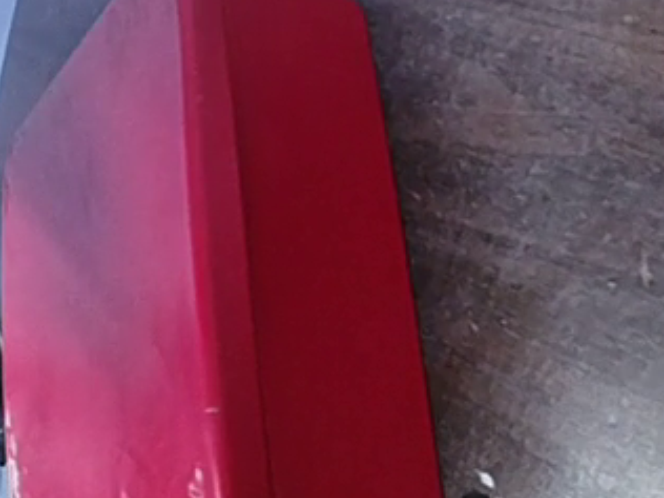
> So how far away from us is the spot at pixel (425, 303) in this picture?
Roughly 7.5 inches.
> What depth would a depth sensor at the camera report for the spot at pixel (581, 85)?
Roughly 6.1 inches.
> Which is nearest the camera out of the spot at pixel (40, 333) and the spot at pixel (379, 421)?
The spot at pixel (379, 421).
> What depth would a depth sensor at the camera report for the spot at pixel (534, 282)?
Roughly 6.4 inches.
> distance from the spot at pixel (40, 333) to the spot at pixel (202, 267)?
Roughly 4.6 inches.
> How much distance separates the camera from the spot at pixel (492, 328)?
Roughly 6.8 inches.
